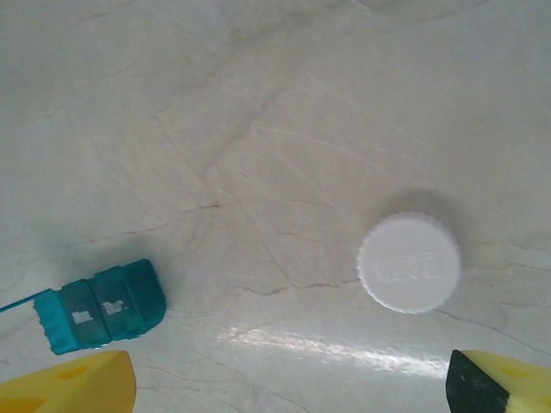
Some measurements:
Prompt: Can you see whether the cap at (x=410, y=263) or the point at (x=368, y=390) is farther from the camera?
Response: I'd go with the point at (x=368, y=390).

